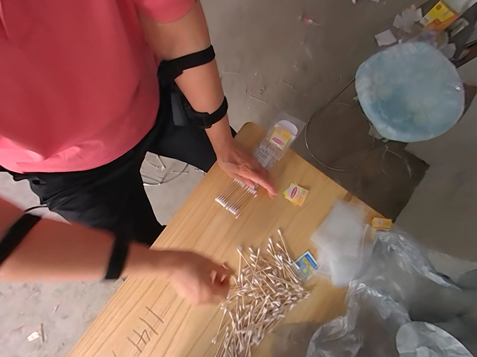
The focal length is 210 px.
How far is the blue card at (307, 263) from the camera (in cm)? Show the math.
Endpoints: (300, 256), (313, 273)
True size: about 4.9 cm
Size in pixels = sqrt((313 - 300)^2 + (273 - 256)^2) = 21 px
Distance = focal length * true size / size in pixels = 210 * 4.9 / 21 = 49.0 cm
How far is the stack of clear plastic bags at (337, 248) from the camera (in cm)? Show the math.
Endpoints: (341, 200), (341, 287)
True size: about 19.1 cm
Size in pixels = 287 - 200 = 87 px
Distance = focal length * true size / size in pixels = 210 * 19.1 / 87 = 46.1 cm
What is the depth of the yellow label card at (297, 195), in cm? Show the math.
Endpoints: (285, 190), (304, 200)
True size: about 5.0 cm
Size in pixels = sqrt((304 - 285)^2 + (200 - 190)^2) = 21 px
Distance = focal length * true size / size in pixels = 210 * 5.0 / 21 = 50.0 cm
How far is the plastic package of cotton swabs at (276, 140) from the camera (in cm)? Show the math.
Endpoints: (296, 118), (263, 166)
True size: about 13.8 cm
Size in pixels = sqrt((296 - 263)^2 + (166 - 118)^2) = 58 px
Distance = focal length * true size / size in pixels = 210 * 13.8 / 58 = 50.0 cm
